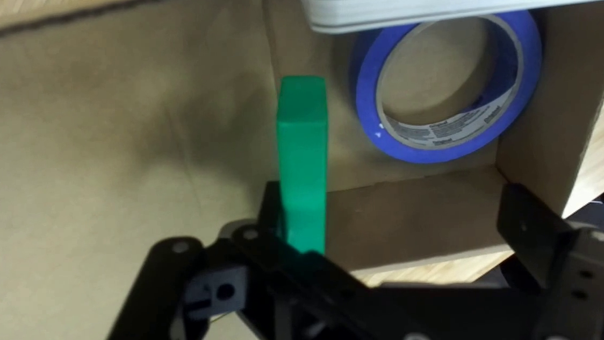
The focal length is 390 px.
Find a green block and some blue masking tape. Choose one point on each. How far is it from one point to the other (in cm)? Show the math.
Green block: pixel (302, 168), depth: about 13.4 cm
Blue masking tape: pixel (368, 95), depth: about 21.1 cm
Difference across the image: about 4.7 cm
Depth difference = 21.1 - 13.4 = 7.7 cm
Straight-line distance = sqrt(difference across the image^2 + depth difference^2) = sqrt(4.7^2 + 7.7^2) = 9.0 cm
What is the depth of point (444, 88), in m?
0.243
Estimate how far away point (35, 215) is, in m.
0.133
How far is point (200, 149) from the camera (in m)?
0.150
